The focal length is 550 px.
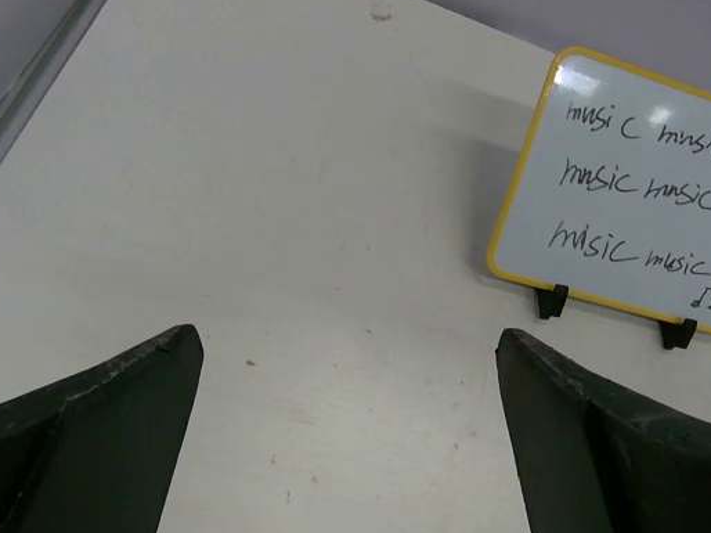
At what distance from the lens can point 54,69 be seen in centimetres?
51.7

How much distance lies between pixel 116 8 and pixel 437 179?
0.368 metres

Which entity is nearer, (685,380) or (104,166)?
(104,166)

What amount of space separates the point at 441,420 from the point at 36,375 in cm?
32.3

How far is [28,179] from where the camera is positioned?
0.464m

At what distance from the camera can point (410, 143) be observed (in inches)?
22.57

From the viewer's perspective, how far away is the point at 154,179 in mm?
490

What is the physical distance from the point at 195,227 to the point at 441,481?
0.302 meters

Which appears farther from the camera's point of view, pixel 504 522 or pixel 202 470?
pixel 504 522

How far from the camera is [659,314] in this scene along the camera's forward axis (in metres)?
0.529

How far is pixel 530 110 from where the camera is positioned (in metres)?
0.634

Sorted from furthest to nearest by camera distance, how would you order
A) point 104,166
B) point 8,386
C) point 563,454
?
point 104,166 → point 8,386 → point 563,454

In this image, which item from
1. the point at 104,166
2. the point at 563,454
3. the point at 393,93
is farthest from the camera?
the point at 393,93

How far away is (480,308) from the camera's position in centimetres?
51.6

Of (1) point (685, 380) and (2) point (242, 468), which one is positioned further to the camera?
(1) point (685, 380)

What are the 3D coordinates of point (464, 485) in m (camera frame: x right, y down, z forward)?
(0.091, 0.183, 0.447)

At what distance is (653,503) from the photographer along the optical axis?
0.067 meters

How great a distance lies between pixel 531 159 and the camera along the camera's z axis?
1.579ft

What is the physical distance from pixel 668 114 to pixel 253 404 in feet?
1.449

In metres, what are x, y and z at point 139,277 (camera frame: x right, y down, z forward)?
(-0.180, 0.009, 0.453)

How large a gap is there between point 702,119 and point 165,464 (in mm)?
538

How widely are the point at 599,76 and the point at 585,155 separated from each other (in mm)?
67

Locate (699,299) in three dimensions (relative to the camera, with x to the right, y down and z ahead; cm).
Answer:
(34.3, 3.3, 53.0)
